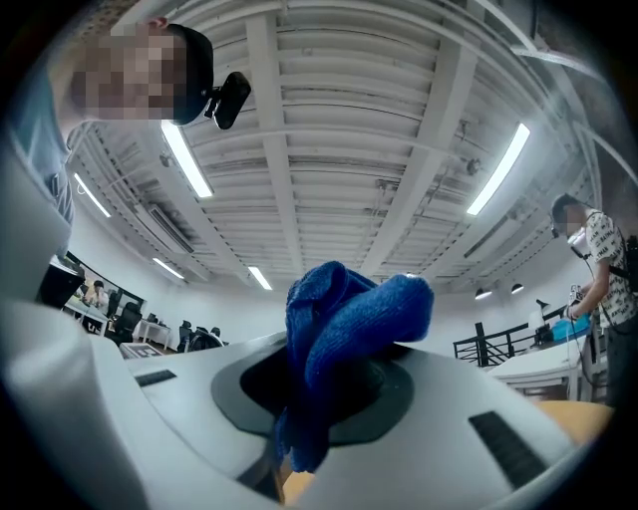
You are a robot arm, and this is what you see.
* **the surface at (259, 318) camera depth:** 3.56 meters
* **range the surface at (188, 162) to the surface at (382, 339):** 1.78 meters
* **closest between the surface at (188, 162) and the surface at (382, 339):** the surface at (382, 339)
